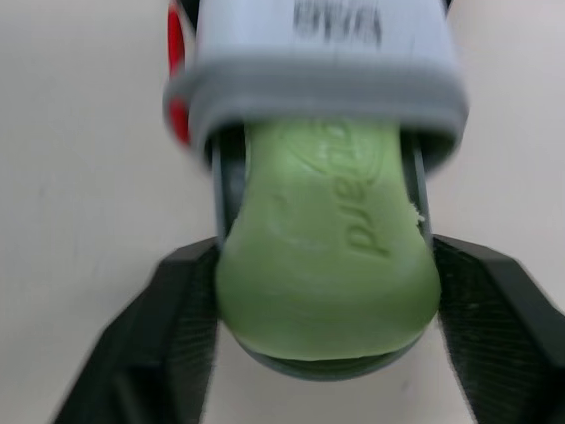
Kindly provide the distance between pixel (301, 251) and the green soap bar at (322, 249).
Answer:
about 4 millimetres
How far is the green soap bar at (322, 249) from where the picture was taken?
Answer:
about 76 millimetres
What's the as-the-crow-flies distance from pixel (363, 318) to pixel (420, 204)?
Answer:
about 33 millimetres
